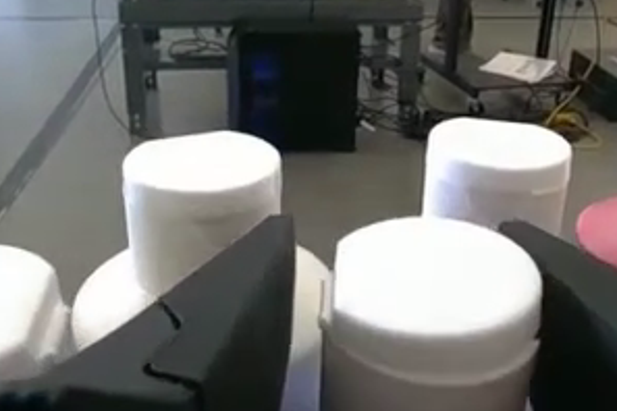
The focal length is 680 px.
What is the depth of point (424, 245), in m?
0.087
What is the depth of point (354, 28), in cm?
247.5
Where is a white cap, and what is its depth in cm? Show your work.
Position in the image: (428, 293)
Opposite edges: (321, 339), (531, 371)
Apparent size = sqrt((531 - 321)^2 + (371 - 339)^2) = 212 px
Physical size ≈ 2.5 cm
Depth = focal length * physical size / apparent size = 680 * 2.5 / 212 = 8.0 cm
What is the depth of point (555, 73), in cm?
314.3
